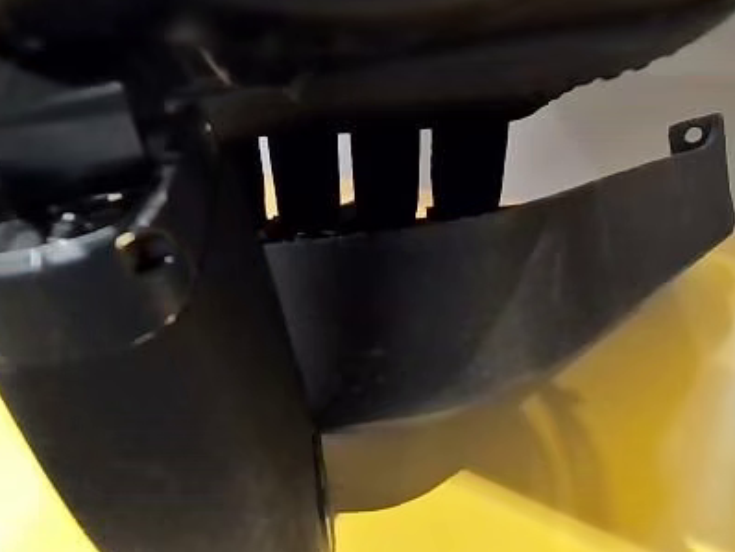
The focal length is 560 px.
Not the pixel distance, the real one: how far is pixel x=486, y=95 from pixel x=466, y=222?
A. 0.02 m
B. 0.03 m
A
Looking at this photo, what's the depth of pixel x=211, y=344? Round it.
0.05 m
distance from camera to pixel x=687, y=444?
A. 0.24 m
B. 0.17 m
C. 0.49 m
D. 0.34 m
B
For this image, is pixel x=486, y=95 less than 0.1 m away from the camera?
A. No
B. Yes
B
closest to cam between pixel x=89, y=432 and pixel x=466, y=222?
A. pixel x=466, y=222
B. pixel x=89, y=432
B
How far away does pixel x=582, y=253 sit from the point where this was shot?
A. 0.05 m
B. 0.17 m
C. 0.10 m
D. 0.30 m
C
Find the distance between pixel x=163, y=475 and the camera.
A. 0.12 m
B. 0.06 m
B
